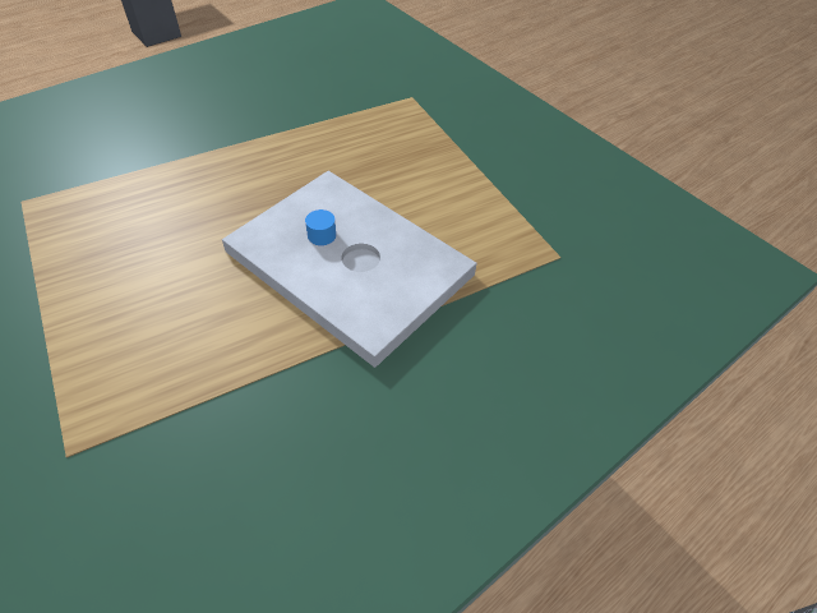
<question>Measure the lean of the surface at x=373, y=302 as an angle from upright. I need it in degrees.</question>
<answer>90°</answer>
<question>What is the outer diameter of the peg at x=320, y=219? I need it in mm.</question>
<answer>25 millimetres</answer>
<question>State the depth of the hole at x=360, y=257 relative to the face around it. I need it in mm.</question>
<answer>7 millimetres</answer>
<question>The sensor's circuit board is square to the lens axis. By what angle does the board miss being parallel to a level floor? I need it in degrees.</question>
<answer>38°</answer>
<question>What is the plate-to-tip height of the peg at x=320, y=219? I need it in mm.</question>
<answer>19 millimetres</answer>
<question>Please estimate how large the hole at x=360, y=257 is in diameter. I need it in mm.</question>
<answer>33 millimetres</answer>
